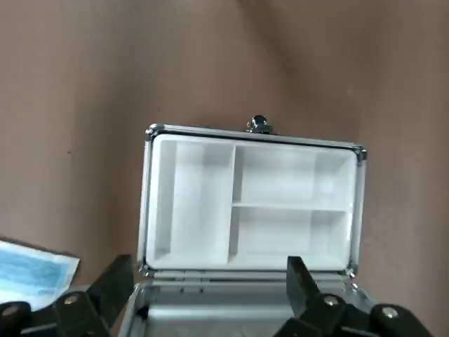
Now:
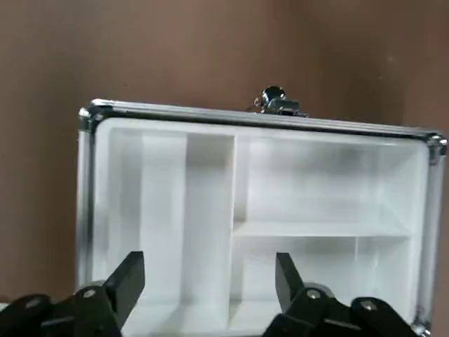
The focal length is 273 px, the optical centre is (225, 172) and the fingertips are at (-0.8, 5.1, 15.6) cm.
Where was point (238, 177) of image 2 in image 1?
[236, 171]
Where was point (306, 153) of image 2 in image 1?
[278, 157]
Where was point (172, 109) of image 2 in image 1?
[197, 130]
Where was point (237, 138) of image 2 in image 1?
[235, 147]
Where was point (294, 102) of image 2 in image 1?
[271, 126]
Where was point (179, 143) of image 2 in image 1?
[199, 150]
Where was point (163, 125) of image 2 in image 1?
[192, 139]
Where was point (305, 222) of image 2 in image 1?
[278, 203]
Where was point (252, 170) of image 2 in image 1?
[245, 167]
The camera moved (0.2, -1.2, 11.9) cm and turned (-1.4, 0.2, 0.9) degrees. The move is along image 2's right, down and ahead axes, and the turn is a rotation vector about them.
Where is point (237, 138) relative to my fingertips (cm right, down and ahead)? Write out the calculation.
In image 1: (235, 147)
Lens distortion: small
Without the rotation = (235, 147) rotated by (1.4, -0.2, -0.9) degrees = (234, 140)
Disparity in x = 234 − 237 = -3 px, too small to triangulate
Depth by eye ≈ 20.3 cm
Right of the camera = (x − centre x) × depth / focal length = (237 − 225) × 20.3 / 273 = 0.9 cm
Down from the camera = (y − centre y) × depth / focal length = (138 − 172) × 20.3 / 273 = -2.5 cm
From the fingertips = (right, down, depth) − fingertips = (0.9, -2.5, 20.3) − (-0.8, 5.1, 15.6) = (1.7, -7.6, 4.7) cm
Is that point where the fingertips would close? no
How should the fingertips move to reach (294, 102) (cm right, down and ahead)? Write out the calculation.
In image 1: (271, 126)
Lens distortion: small
Without the rotation = (271, 126) rotated by (1.4, -0.2, -0.9) degrees = (269, 118)
Disparity in x = 269 − 294 = -25 px
Pixels from centre = 269 − 225 = 44 px
Depth = (focal length × move right − pixels from centre × move ahead) / disparity = (273 × 0.2 − 44 × 11.9) / (-25) = (54.6 − 523.6) / (-25) = -469 / (-25) = 18.8 cm
Right of the camera = (x − centre x) × depth / focal length = (294 − 225) × 18.8 / 273 = 4.8 cm
Down from the camera = (y − centre y) × depth / focal length = (102 − 172) × 18.8 / 273 = -4.8 cm
From the fingertips = (right, down, depth) − fingertips = (4.8, -4.8, 18.8) − (-0.8, 5.1, 15.6) = (5.6, -9.9, 3.2) cm
Is that point where the fingertips would close? no
